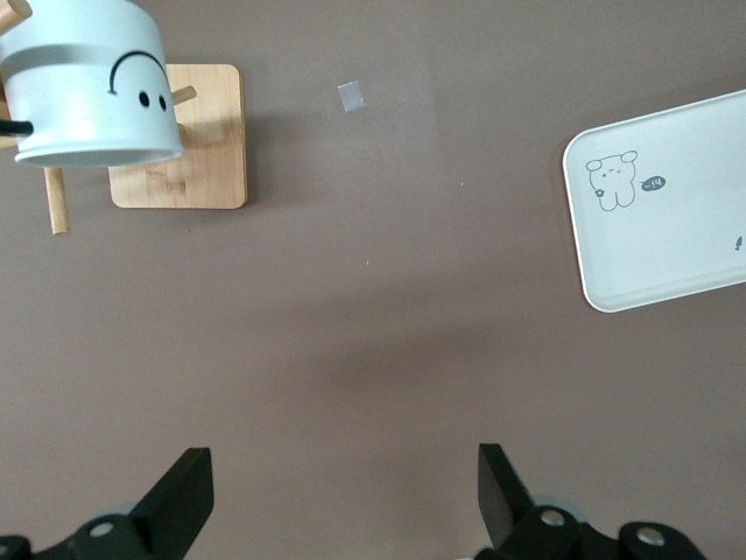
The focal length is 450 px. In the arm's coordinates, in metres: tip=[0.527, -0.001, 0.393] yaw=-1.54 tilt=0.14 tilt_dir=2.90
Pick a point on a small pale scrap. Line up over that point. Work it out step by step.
Small pale scrap: pixel (351, 93)
Going straight down, the gripper lands at: (379, 265)
Offset right in the image ≈ -0.028 m
Offset up in the image ≈ 0.196 m
Image right, in the arm's axes = (cos(yaw), sin(yaw)) = (cos(-1.54), sin(-1.54)) = (0.031, -1.000)
Image up, in the arm's axes = (-sin(yaw), cos(yaw)) = (1.000, 0.031)
Move = offset right × image right + offset up × image up = -0.028 × (0.031, -1.000) + 0.196 × (1.000, 0.031) = (0.195, 0.034) m
New position = tip + move = (0.527, -0.001) + (0.195, 0.034) = (0.722, 0.033) m
Length of the move = √(0.195² + 0.034²) = 0.198 m
Lined up already (within 0.02 m)? 0.198 ≥ 0.02, so no
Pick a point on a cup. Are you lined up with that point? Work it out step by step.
Cup: pixel (84, 76)
Going straight down, the gripper lands at: (379, 265)
Offset right in the image ≈ -0.144 m
Offset up in the image ≈ 0.156 m
Image right, in the arm's axes = (cos(yaw), sin(yaw)) = (cos(-1.54), sin(-1.54)) = (0.031, -1.000)
Image up, in the arm's axes = (-sin(yaw), cos(yaw)) = (1.000, 0.031)
Move = offset right × image right + offset up × image up = -0.144 × (0.031, -1.000) + 0.156 × (1.000, 0.031) = (0.152, 0.149) m
New position = tip + move = (0.527, -0.001) + (0.152, 0.149) = (0.679, 0.148) m
Length of the move = √(0.152² + 0.149²) = 0.213 m
Lined up (within 0.02 m)? 0.213 ≥ 0.02, so no
